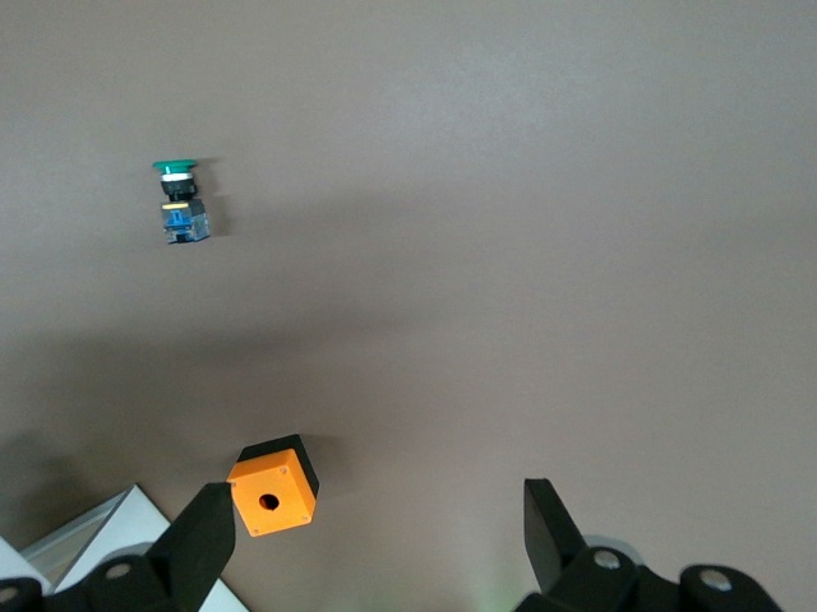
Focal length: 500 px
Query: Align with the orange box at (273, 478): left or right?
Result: left
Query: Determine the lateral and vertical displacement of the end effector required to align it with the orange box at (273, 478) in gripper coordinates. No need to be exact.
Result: left by 13 cm, down by 16 cm
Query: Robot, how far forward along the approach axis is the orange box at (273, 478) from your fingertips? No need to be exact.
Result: 35 cm
